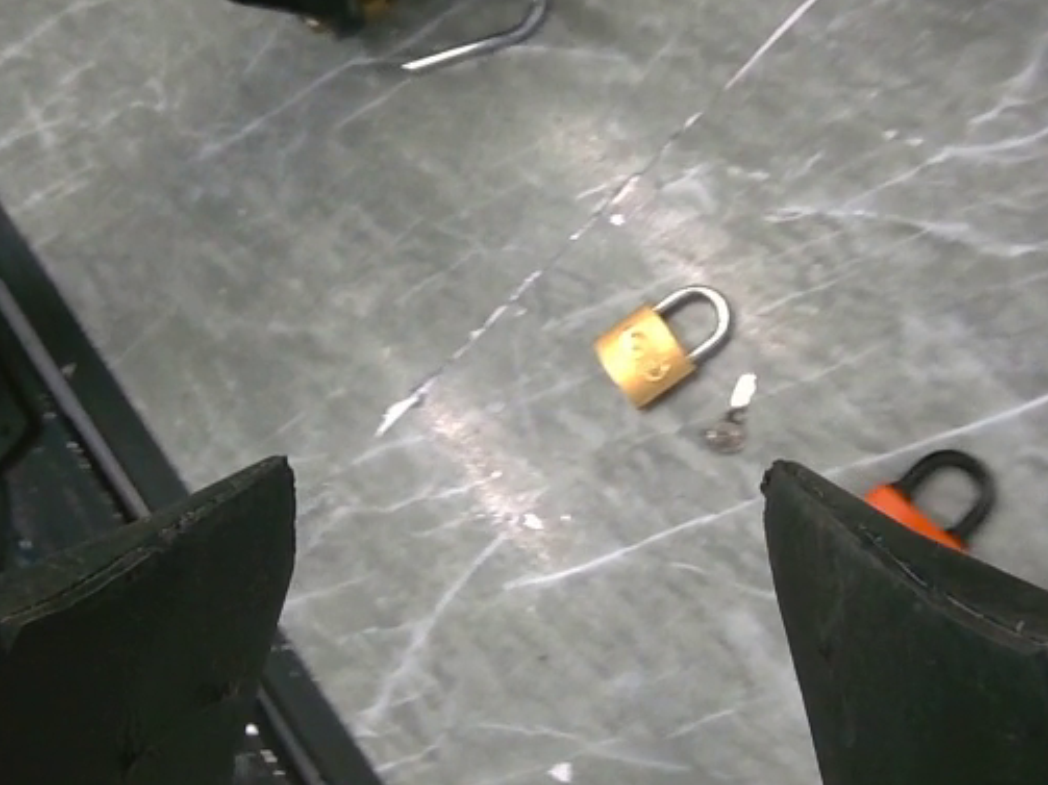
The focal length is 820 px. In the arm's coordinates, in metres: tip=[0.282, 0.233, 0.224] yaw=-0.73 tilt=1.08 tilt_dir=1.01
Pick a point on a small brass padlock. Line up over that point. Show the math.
Small brass padlock: pixel (642, 355)
Spot straight below the gripper: (704, 503)
Offset right in the image ≈ -0.023 m
Offset up in the image ≈ 0.063 m
Image right, in the arm's axes = (cos(yaw), sin(yaw)) = (cos(-0.73), sin(-0.73)) = (0.745, -0.667)
Image up, in the arm's axes = (-sin(yaw), cos(yaw)) = (0.667, 0.745)
Move = offset right × image right + offset up × image up = -0.023 × (0.745, -0.667) + 0.063 × (0.667, 0.745) = (0.025, 0.062) m
Goal = tip + move = (0.282, 0.233) + (0.025, 0.062) = (0.307, 0.295) m
Length of the move = √(0.025² + 0.062²) = 0.067 m
Lined up to begin with (within 0.02 m)? 0.067 ≥ 0.02, so no
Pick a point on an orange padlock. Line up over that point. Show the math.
Orange padlock: pixel (903, 494)
Spot straight below the gripper: (704, 503)
Offset right in the image ≈ 0.078 m
Offset up in the image ≈ 0.003 m
Image right, in the arm's axes = (cos(yaw), sin(yaw)) = (cos(-0.73), sin(-0.73)) = (0.745, -0.667)
Image up, in the arm's axes = (-sin(yaw), cos(yaw)) = (0.667, 0.745)
Move = offset right × image right + offset up × image up = 0.078 × (0.745, -0.667) + 0.003 × (0.667, 0.745) = (0.060, -0.050) m
Goal = tip + move = (0.282, 0.233) + (0.060, -0.050) = (0.342, 0.183) m
Length of the move = √(0.060² + (-0.050)²) = 0.078 m
Lined up to begin with (within 0.02 m)? 0.078 ≥ 0.02, so no
